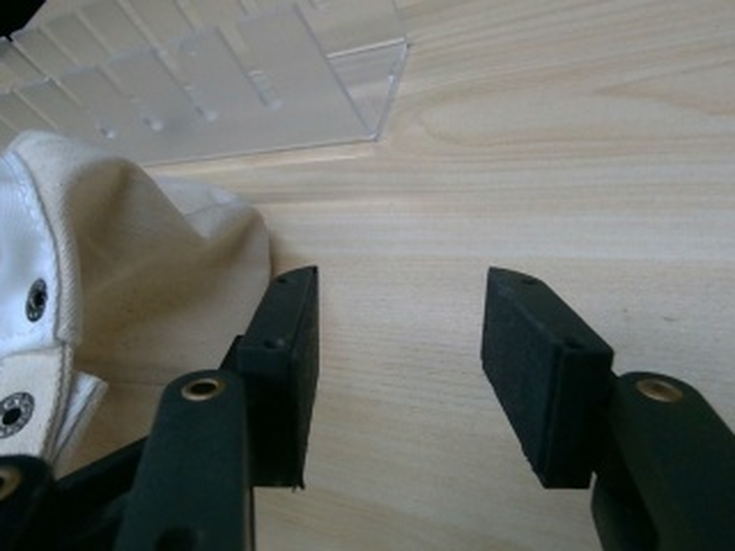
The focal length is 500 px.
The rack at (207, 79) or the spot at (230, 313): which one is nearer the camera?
spot at (230, 313)

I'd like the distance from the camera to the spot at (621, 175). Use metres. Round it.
0.16

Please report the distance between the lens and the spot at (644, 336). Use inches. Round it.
5

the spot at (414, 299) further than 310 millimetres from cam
no

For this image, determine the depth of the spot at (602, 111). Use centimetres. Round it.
18

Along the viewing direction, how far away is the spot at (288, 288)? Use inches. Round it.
4

